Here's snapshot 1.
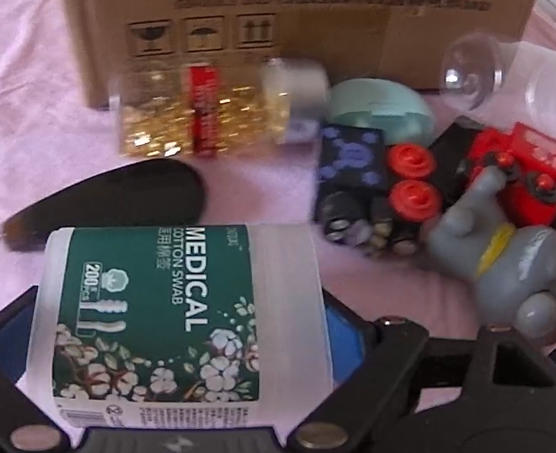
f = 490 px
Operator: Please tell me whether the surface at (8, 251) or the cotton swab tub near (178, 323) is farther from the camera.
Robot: Between the cotton swab tub near (178, 323) and the surface at (8, 251), the one that lies farther from the camera is the surface at (8, 251).
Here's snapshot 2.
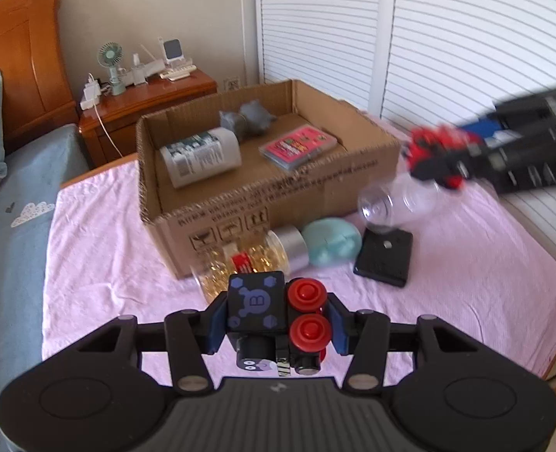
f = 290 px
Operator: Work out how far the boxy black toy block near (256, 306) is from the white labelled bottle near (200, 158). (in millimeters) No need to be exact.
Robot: The vector from the boxy black toy block near (256, 306) to the white labelled bottle near (200, 158) has a length of 212 mm.
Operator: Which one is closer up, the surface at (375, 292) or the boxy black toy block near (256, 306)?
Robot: Of the surface at (375, 292) and the boxy black toy block near (256, 306), nearest the camera position is the boxy black toy block near (256, 306).
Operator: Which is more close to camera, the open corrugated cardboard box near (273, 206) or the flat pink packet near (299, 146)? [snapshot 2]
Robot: Of the open corrugated cardboard box near (273, 206) and the flat pink packet near (299, 146), nearest the camera position is the open corrugated cardboard box.
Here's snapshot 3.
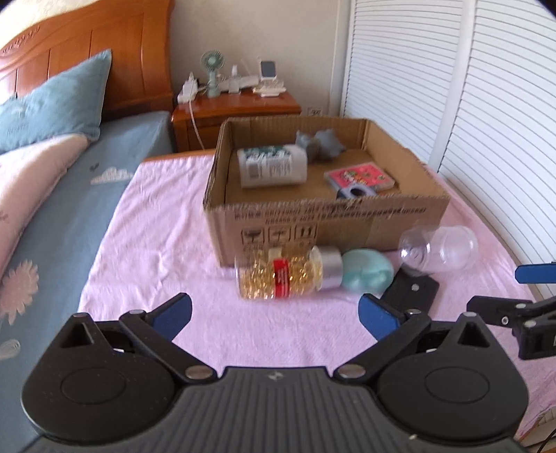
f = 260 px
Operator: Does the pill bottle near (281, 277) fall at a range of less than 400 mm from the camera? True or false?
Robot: True.
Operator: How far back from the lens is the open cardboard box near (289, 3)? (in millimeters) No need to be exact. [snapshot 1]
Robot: From the lens, the open cardboard box near (289, 3) is about 200 mm away.
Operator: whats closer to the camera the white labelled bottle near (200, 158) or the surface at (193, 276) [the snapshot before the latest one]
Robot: Comparing how far the white labelled bottle near (200, 158) and the surface at (193, 276) are from the camera, the nearer is the surface at (193, 276).
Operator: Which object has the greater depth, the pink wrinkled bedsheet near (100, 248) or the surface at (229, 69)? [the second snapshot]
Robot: Of the pink wrinkled bedsheet near (100, 248) and the surface at (229, 69), the more distant from the viewpoint is the surface at (229, 69).
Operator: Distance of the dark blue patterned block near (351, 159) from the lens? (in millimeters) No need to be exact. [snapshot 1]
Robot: The range from the camera to the dark blue patterned block near (351, 159) is 192 mm.
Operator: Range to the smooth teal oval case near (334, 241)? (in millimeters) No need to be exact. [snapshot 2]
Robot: The smooth teal oval case near (334, 241) sits 250 mm from the camera.
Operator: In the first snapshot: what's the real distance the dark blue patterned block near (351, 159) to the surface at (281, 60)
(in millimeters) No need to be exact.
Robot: Between the dark blue patterned block near (351, 159) and the surface at (281, 60), the distance is 55 mm.
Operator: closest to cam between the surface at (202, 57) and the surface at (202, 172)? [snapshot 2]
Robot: Between the surface at (202, 57) and the surface at (202, 172), the one that comes first in depth is the surface at (202, 172).
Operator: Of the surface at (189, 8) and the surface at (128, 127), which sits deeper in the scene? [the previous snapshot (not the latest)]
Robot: Depth comparison of the surface at (189, 8) and the surface at (128, 127): the farther is the surface at (189, 8).
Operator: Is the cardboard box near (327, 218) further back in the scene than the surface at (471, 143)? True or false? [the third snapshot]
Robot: False.
